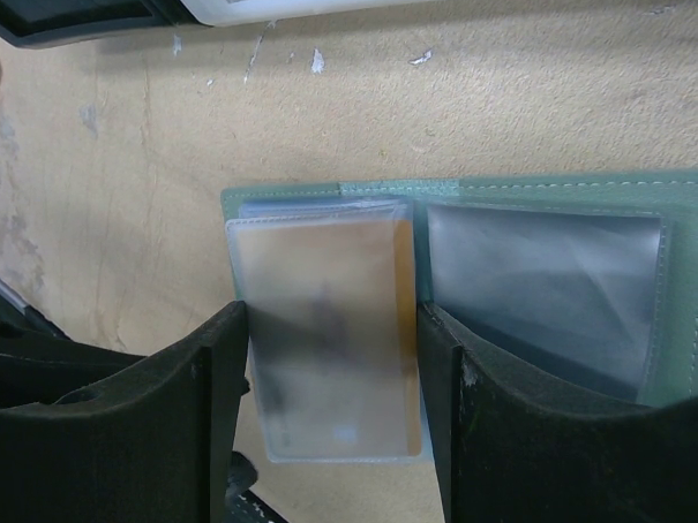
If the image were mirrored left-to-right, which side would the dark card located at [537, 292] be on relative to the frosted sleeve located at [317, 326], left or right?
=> left
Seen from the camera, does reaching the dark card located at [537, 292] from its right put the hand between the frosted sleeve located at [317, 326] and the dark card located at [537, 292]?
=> no
